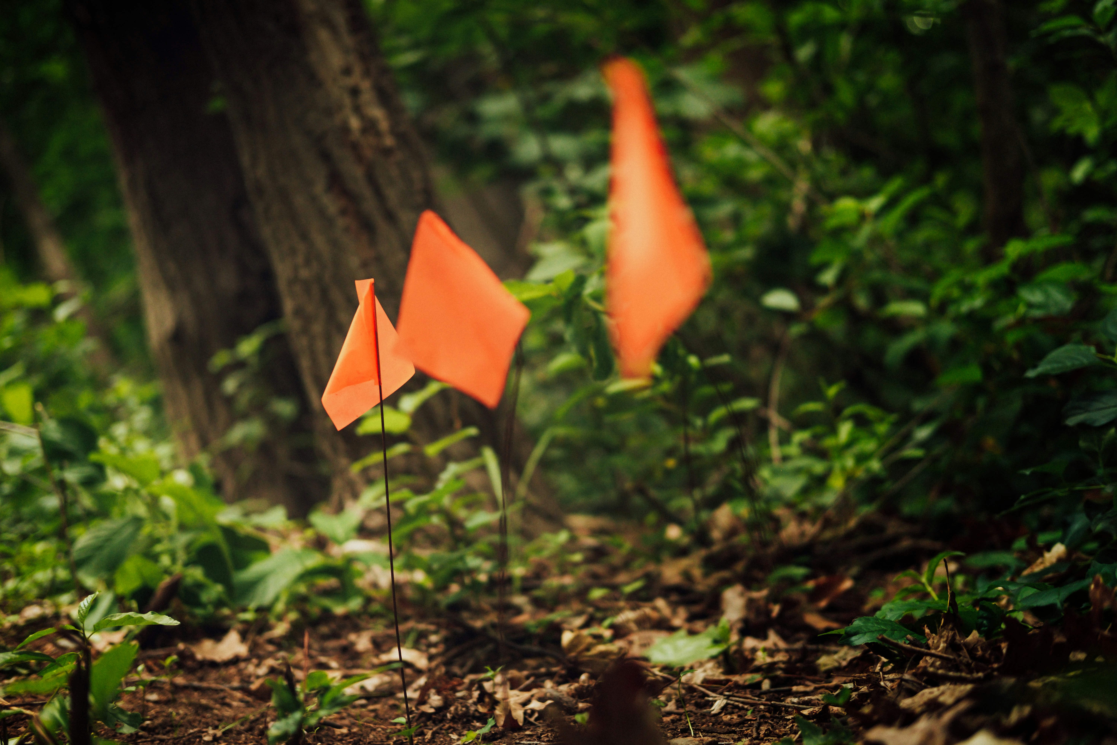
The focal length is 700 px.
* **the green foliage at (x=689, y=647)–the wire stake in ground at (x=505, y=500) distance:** 20.7 centimetres
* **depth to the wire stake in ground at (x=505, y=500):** 61.1 centimetres
